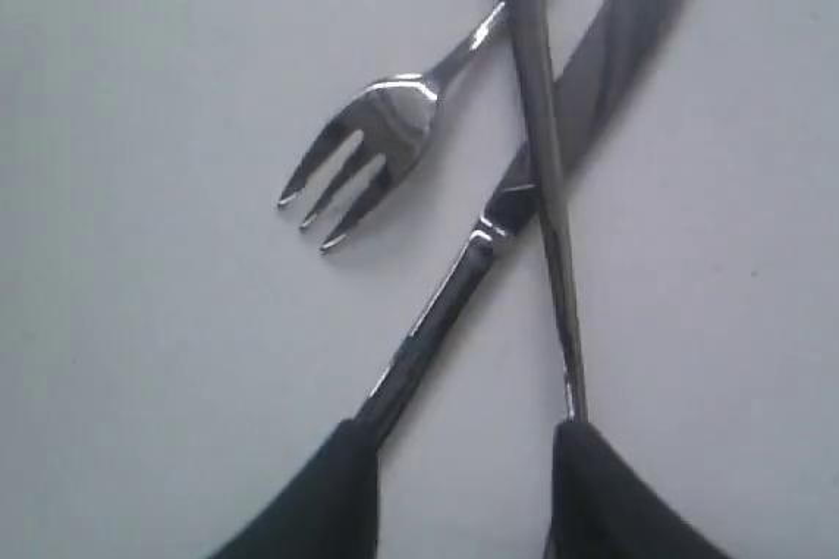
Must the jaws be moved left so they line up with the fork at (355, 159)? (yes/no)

yes

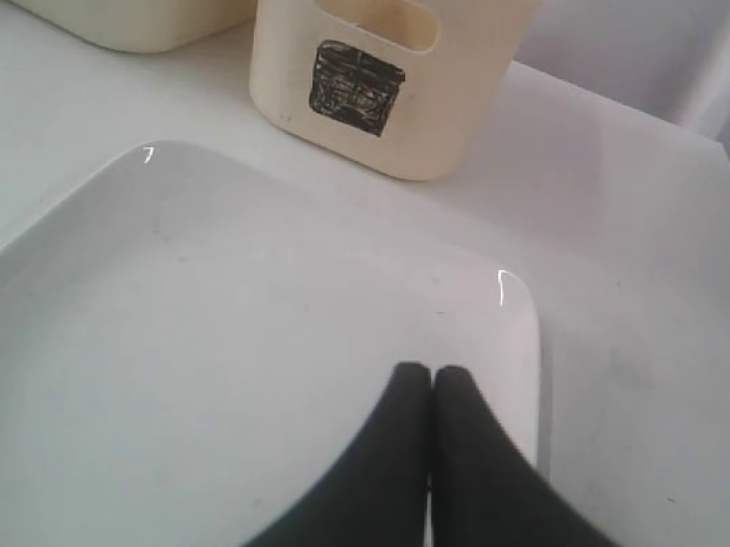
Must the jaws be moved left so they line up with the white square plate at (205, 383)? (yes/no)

yes

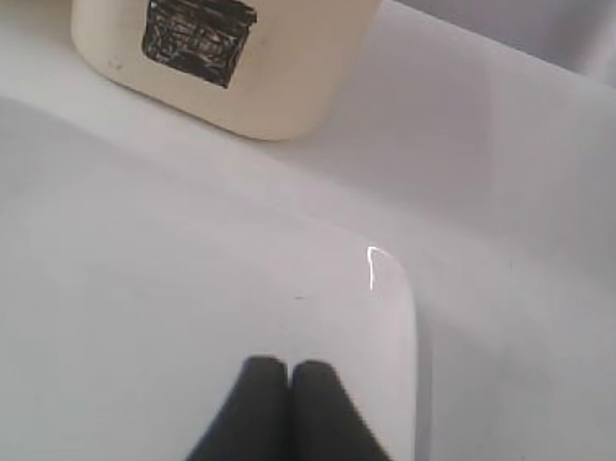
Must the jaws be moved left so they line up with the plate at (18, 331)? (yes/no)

yes

